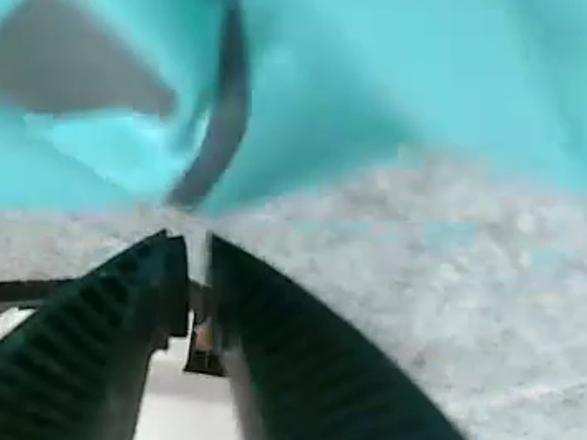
The spot at pixel (337,122) sits 13.6 cm from the camera.
When the spot at pixel (206,181) and the spot at pixel (304,308) are compared by camera distance, the farther is the spot at pixel (206,181).
The spot at pixel (108,200) has a depth from the camera of 15.9 cm.
The spot at pixel (125,339) lies at roughly 10.6 cm from the camera.
The spot at pixel (83,191) and the spot at pixel (121,362) differ in depth, and the closer of them is the spot at pixel (121,362).
